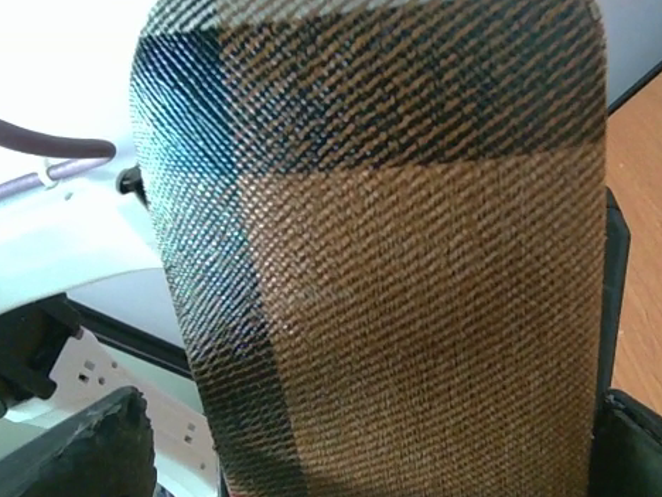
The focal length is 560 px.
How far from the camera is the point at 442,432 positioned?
75 millimetres

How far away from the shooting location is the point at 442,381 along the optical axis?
0.07 m

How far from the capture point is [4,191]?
0.29 meters

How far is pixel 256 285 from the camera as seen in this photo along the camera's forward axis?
7.0 cm

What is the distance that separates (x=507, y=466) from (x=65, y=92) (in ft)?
1.98

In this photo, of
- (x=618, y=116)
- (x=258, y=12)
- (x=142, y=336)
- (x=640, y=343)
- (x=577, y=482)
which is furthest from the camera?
(x=142, y=336)

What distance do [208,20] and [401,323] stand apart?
4.2 cm

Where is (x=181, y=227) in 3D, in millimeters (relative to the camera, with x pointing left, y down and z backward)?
(19, -3, -71)

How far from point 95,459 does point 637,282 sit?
423 millimetres

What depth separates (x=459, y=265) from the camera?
0.07 meters

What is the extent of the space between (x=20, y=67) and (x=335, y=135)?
1.975ft

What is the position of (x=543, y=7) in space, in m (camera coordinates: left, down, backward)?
(-0.022, -0.025, -0.056)

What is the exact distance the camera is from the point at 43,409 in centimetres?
37.6

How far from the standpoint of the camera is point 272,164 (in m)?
0.06

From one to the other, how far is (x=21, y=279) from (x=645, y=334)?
39.7 cm

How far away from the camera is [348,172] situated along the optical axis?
63 mm

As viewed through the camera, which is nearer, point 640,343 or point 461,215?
point 461,215

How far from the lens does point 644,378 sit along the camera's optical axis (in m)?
0.37

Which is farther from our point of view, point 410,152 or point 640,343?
point 640,343

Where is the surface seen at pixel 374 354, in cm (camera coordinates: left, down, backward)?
(-0.6, 1.3, -7.1)

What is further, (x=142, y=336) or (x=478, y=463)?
(x=142, y=336)

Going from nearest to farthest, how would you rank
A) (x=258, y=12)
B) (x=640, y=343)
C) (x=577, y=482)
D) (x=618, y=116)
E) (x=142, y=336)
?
1. (x=258, y=12)
2. (x=577, y=482)
3. (x=640, y=343)
4. (x=618, y=116)
5. (x=142, y=336)

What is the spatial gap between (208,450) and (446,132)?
0.47m
